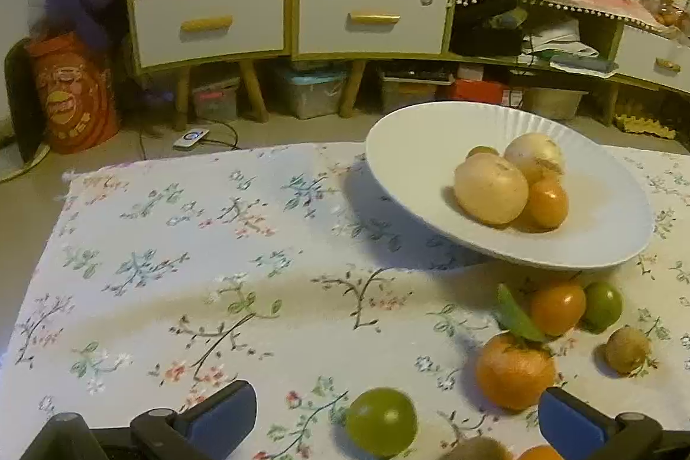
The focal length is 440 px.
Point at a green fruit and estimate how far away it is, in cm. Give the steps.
Position in the image: (379, 419)
Opposite edges: (358, 397), (408, 446)
Apparent size = √((408 − 358)² + (446 − 397)²) = 70 px
Real size ≈ 3.0 cm
Depth = focal length × real size ÷ apparent size = 440 × 3.0 ÷ 70 = 18.9 cm
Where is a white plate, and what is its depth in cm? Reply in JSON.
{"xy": [415, 147], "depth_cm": 32.2}
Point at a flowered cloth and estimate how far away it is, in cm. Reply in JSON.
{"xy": [278, 269], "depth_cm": 23.3}
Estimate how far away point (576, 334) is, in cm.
24.5
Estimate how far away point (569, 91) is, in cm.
119.0
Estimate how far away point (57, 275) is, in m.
0.225
